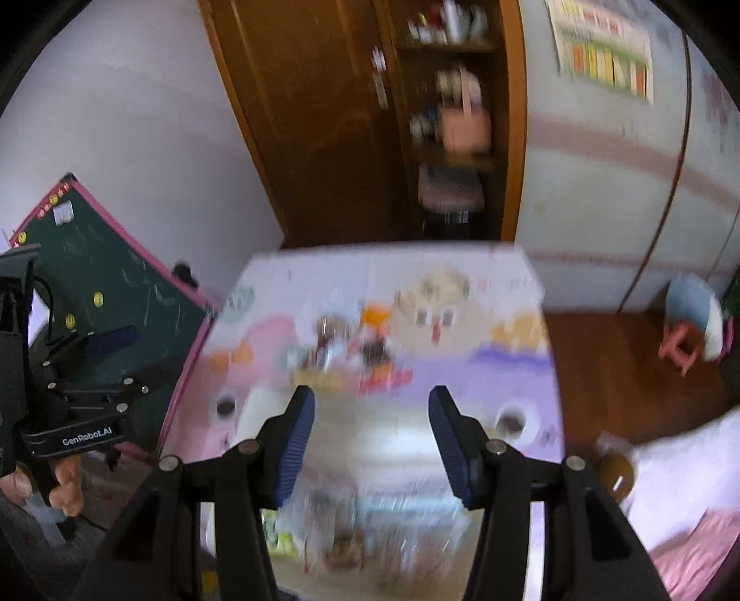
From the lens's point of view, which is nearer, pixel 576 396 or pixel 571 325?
pixel 576 396

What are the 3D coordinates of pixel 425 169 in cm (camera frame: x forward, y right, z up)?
(120.5, 26.2, 71.3)

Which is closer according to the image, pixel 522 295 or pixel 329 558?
pixel 329 558

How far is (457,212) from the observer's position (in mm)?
1109

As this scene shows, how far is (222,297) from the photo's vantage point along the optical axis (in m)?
1.27

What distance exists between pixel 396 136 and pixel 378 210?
49.3 cm

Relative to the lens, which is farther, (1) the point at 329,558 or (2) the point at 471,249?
(2) the point at 471,249

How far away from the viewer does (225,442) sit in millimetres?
391

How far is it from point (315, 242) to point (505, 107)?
1533 mm

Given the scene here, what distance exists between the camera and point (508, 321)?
1.445 feet

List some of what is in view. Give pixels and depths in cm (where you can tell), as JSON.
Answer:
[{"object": "white bin", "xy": [259, 407], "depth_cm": 35.1}, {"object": "clear blurred bag", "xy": [370, 523]}]

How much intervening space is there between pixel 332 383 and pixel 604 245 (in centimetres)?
116.5

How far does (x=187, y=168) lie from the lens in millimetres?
927

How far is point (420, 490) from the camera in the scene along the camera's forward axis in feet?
0.93

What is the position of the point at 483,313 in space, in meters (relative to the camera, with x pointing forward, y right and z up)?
(0.462, 0.193, 0.009)

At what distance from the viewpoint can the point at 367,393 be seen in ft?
1.34

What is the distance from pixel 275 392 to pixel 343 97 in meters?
1.40

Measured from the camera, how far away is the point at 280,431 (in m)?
0.09
